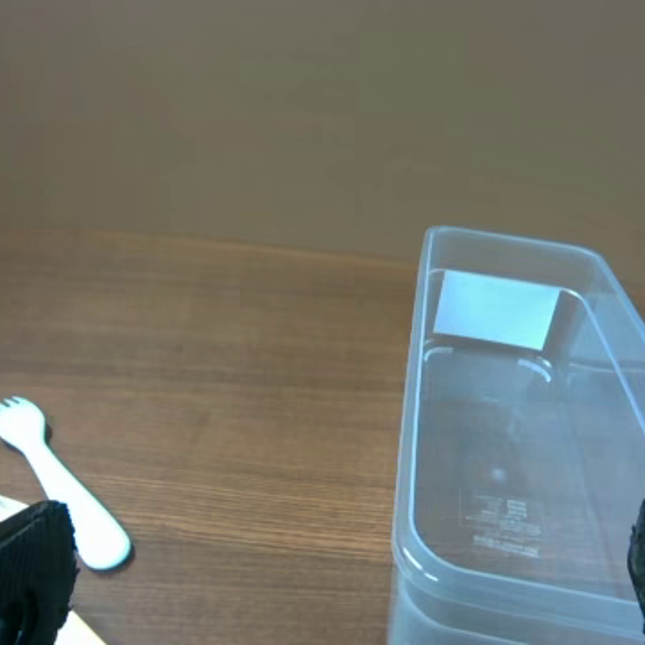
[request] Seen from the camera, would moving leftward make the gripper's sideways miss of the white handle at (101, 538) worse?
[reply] no
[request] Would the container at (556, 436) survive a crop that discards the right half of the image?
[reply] no
